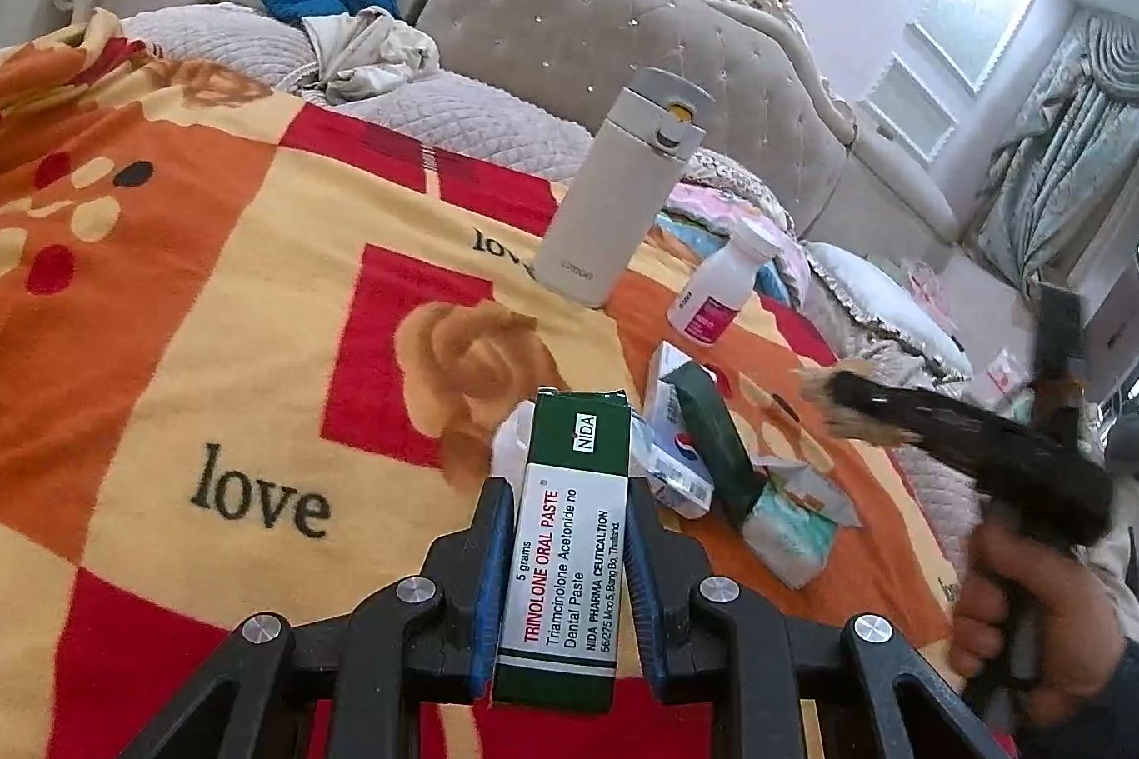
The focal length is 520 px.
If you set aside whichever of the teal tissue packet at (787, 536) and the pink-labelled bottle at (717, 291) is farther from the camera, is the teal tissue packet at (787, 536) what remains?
Yes
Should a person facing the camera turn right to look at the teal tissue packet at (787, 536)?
No
